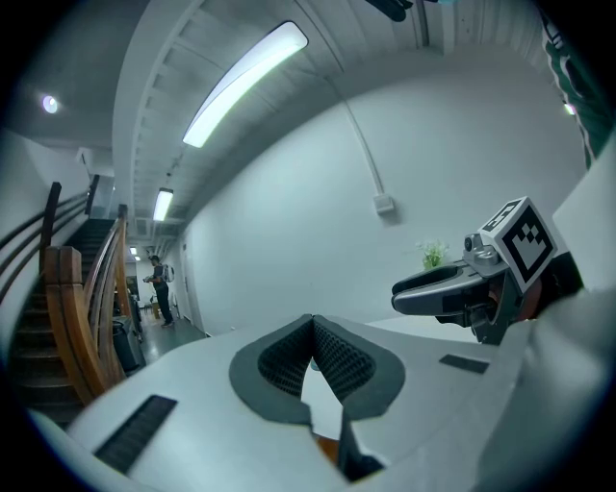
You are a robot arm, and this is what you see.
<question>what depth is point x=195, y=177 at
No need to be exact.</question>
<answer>Roughly 174 cm from the viewpoint.</answer>
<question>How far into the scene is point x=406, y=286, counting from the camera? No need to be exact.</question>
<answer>Point x=406, y=286 sits about 19 cm away.</answer>
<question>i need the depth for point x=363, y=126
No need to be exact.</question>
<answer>The camera is 73 cm from point x=363, y=126.</answer>
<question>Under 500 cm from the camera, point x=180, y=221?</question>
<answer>Yes</answer>
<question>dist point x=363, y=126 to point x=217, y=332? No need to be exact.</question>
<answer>Just about 293 cm.</answer>
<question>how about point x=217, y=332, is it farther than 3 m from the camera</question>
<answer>No</answer>
